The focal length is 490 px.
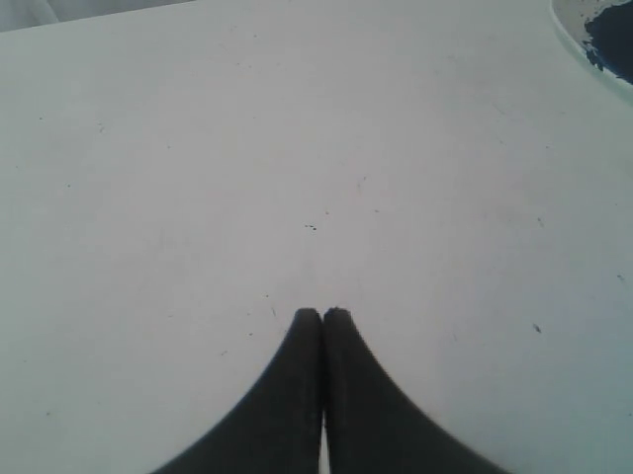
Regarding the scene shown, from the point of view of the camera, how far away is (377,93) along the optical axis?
400mm

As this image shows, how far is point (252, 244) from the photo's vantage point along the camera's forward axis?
11.62 inches

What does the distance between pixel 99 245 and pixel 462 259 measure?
222mm

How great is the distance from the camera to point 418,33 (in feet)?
1.52

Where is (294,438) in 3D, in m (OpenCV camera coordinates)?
(-0.003, 0.030, 0.066)

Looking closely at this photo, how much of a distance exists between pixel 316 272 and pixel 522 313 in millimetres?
108

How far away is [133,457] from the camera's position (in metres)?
0.21

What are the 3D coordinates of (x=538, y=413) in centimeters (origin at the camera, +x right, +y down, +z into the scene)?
(9.4, 8.3, 20.7)

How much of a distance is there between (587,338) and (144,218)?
0.26 m

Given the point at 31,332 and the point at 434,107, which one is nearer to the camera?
the point at 31,332

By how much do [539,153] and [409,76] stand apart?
13.3cm

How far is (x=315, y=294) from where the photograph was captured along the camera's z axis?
0.862 ft

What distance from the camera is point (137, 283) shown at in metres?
0.28

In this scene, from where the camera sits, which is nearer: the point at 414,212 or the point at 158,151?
the point at 414,212

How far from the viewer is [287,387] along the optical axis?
8.1cm

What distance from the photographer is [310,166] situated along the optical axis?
34.3cm

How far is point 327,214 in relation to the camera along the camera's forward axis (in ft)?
1.01

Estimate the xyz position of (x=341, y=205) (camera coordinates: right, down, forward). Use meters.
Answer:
(0.017, -0.006, 0.311)

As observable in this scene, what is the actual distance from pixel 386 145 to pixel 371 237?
90 mm

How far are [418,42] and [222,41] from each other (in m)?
0.19

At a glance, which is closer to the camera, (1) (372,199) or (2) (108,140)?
(1) (372,199)

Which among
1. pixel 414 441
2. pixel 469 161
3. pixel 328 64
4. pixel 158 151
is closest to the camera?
pixel 414 441

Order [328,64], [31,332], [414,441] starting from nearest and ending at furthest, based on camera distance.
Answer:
1. [414,441]
2. [31,332]
3. [328,64]
